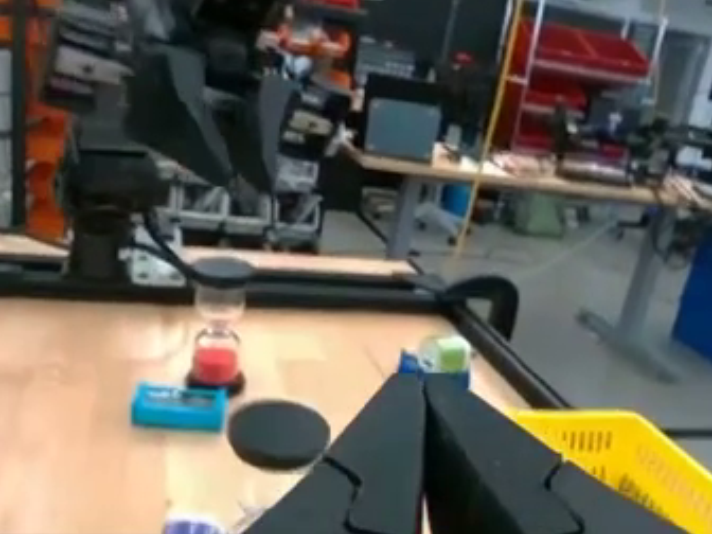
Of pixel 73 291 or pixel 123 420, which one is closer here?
pixel 123 420

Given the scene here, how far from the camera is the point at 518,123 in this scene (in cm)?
342.8

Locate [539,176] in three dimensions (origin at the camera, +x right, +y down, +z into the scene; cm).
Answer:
(63.7, -31.3, 240.2)

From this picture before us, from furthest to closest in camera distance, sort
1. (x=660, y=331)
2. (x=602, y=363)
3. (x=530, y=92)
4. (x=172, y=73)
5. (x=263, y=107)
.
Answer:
(x=530, y=92) → (x=660, y=331) → (x=602, y=363) → (x=263, y=107) → (x=172, y=73)

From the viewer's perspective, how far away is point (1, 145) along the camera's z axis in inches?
93.43

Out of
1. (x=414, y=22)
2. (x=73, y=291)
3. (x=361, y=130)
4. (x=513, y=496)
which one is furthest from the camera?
(x=414, y=22)

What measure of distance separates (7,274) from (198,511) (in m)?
0.35

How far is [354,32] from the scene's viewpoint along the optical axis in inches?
82.35

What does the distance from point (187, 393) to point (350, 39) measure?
1797 mm

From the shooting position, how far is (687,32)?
4726 mm

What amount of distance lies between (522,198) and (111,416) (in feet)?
12.09

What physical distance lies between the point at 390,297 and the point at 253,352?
194 millimetres

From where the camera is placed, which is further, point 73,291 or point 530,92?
point 530,92

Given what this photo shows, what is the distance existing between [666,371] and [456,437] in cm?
295.3

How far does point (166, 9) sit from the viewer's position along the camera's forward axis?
1.348 feet

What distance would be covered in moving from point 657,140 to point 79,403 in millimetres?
2965

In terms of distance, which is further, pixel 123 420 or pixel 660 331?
pixel 660 331

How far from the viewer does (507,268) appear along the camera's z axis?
140.86 inches

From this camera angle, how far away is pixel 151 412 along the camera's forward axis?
1.525 feet

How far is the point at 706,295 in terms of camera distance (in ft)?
9.64

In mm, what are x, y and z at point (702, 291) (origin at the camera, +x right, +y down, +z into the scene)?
(1490, 106, 2950)

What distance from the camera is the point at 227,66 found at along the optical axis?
40.9cm

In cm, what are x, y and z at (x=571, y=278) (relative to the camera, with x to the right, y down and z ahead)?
(116.0, 6.4, 371.3)
